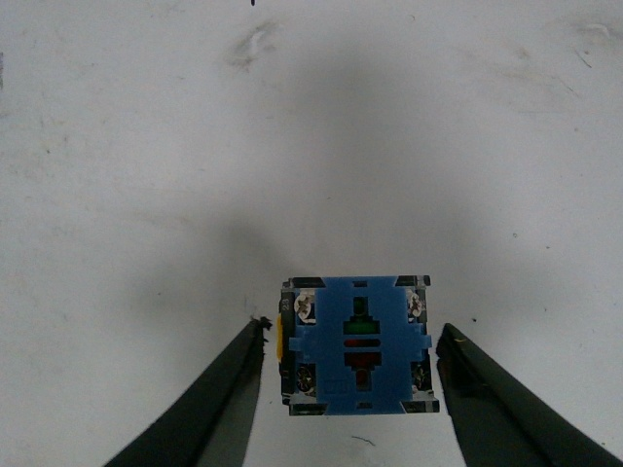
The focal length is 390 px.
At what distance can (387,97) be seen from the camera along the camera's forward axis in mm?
180

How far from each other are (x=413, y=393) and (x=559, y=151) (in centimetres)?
14.6

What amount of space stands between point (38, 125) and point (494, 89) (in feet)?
0.69

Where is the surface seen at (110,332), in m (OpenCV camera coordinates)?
(-0.081, 0.037, 0.155)

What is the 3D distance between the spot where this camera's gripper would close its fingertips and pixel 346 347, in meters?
0.01

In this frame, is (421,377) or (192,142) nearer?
(421,377)

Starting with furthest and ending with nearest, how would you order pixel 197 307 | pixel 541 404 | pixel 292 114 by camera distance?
1. pixel 292 114
2. pixel 197 307
3. pixel 541 404

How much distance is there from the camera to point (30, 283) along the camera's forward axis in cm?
15.9

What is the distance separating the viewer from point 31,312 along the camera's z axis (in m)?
0.16

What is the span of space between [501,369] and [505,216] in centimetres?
10.3

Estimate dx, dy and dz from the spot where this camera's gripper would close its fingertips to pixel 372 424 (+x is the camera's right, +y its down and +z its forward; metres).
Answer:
(0.014, 0.050, 0.048)

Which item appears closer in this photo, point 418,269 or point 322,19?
point 418,269

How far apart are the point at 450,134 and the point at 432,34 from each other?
0.06 m

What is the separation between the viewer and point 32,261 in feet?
0.53

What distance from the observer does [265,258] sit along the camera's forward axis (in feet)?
0.53

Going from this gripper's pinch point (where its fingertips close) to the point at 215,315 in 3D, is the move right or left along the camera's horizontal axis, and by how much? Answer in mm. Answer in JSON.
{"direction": "left", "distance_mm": 48}

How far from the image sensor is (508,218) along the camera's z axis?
0.549ft

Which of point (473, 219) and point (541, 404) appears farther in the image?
point (473, 219)

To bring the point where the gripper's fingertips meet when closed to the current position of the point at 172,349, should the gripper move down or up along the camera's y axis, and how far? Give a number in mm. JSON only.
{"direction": "down", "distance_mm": 23}

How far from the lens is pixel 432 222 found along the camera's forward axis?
16.6 cm

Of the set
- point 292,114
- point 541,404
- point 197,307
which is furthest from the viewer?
point 292,114

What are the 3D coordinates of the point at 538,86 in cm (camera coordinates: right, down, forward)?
(10.8, -7.3, 18.3)

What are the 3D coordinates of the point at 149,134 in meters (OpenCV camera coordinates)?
(-0.073, -0.047, 0.174)

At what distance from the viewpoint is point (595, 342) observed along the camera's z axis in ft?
0.51

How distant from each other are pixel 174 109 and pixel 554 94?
7.01 inches

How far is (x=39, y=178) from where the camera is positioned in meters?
0.17

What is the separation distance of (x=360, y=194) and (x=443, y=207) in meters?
0.04
